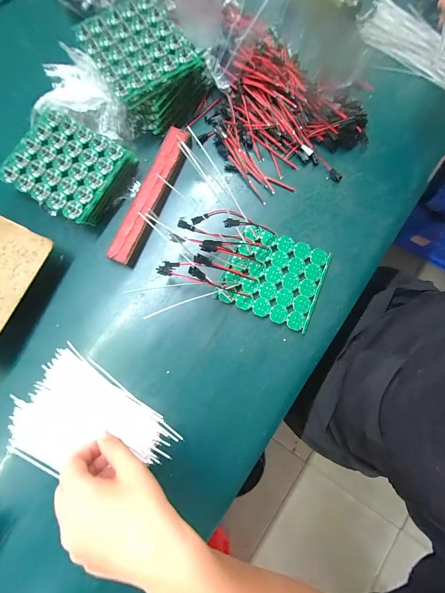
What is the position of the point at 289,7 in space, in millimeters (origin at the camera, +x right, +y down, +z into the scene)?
(89, -382, 349)

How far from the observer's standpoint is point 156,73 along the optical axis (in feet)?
1.03

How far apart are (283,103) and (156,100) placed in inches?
6.34

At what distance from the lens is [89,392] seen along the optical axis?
0.31 meters

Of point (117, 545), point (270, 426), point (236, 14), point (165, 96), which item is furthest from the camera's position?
point (236, 14)

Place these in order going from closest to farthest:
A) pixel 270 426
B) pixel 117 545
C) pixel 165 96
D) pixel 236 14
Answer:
pixel 117 545, pixel 270 426, pixel 165 96, pixel 236 14

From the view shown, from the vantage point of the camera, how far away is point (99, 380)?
31.1 cm

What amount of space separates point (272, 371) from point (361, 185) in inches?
11.06

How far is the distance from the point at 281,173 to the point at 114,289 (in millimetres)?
270

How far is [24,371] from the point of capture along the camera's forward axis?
0.32m

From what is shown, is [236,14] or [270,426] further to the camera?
[236,14]

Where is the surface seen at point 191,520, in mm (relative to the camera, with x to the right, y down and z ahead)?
(-32, 235, 274)

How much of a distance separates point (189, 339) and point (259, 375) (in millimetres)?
95

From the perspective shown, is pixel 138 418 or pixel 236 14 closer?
pixel 138 418

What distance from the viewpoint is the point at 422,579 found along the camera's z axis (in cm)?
20.5

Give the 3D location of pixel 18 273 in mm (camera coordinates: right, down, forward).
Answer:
(-229, -25, 303)

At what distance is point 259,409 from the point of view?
303 mm

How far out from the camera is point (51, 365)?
0.32m

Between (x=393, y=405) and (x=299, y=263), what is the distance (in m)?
0.18

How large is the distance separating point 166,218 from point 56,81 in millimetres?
247

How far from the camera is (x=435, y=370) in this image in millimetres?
217

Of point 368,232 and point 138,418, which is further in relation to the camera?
point 368,232

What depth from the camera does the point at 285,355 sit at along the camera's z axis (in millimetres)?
317
